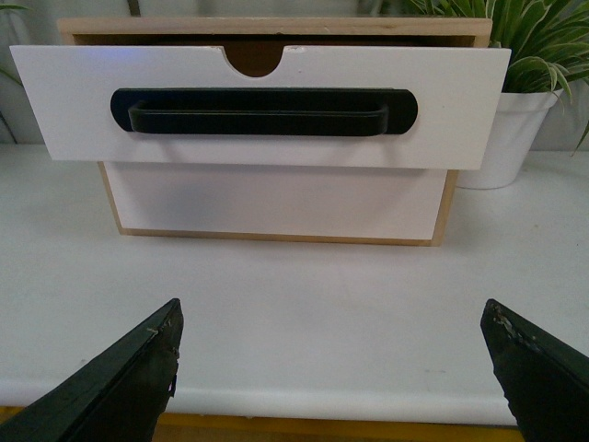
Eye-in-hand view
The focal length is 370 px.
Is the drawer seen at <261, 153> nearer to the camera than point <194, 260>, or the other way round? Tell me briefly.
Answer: The drawer seen at <261, 153> is the nearer one.
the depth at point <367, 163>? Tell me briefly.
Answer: The camera is 0.266 meters from point <367, 163>.
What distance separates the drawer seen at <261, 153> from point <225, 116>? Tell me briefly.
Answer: They're about 0.049 meters apart.
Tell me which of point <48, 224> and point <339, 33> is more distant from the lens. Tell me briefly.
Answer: My answer is point <48, 224>.
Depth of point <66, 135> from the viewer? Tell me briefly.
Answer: Roughly 0.272 meters.
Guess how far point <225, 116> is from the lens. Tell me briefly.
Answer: 0.226 meters or so.
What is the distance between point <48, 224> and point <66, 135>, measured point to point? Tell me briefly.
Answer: They're about 0.217 meters apart.
